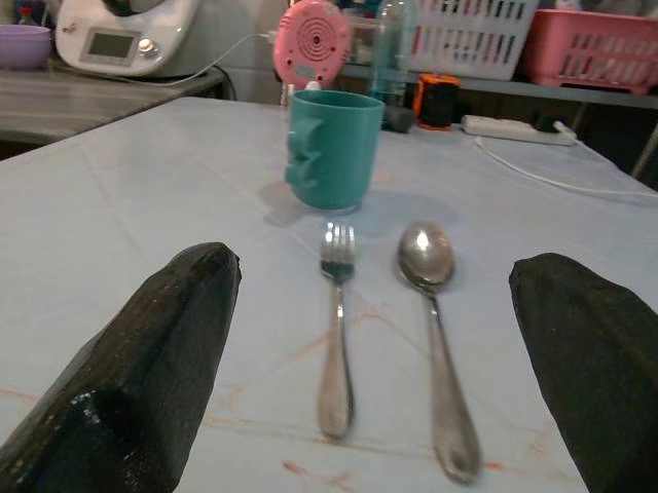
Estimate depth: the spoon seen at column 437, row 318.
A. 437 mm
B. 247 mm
B

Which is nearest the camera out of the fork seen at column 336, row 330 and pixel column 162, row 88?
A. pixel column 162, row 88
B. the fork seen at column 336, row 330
B

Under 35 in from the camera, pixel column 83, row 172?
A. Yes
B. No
A

